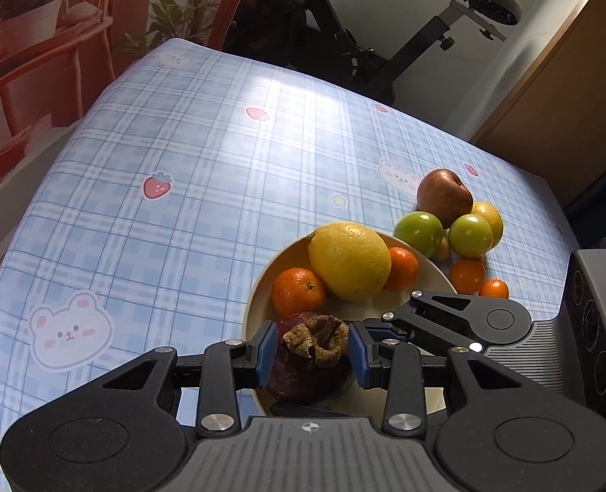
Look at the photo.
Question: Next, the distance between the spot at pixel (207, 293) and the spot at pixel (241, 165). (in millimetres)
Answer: 137 millimetres

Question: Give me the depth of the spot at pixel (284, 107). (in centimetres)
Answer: 37.8 centimetres

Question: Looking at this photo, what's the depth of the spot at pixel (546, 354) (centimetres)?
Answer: 12.5 centimetres

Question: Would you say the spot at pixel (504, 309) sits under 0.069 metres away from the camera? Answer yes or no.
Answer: no

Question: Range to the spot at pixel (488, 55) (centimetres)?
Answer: 93.3 centimetres

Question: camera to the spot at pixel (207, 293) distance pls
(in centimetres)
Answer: 22.2 centimetres

